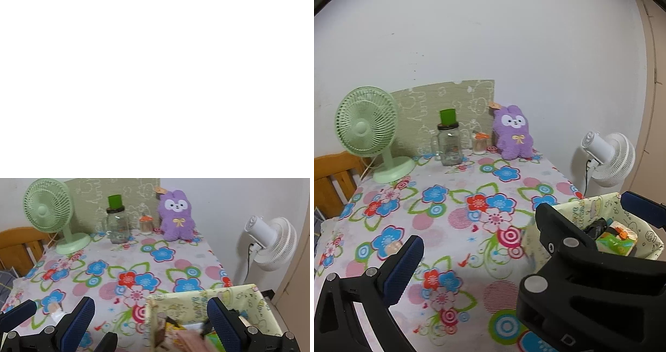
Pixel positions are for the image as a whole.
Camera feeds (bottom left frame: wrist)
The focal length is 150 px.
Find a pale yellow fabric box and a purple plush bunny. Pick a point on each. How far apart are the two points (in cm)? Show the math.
Pale yellow fabric box: pixel (200, 293), depth ≈ 21.9 cm
Purple plush bunny: pixel (177, 216), depth ≈ 54.4 cm
Gap in the image plane ≈ 21.1 cm
Depth gap = 54.4 - 21.9 = 32.5 cm
Distance = √(gap in the image plane² + depth gap²) = √(21.1² + 32.5²) = 38.7 cm
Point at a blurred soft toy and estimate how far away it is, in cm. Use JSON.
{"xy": [168, 334], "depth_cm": 19.1}
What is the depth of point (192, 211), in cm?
65.8
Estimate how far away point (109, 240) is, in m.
0.614
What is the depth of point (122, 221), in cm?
54.1
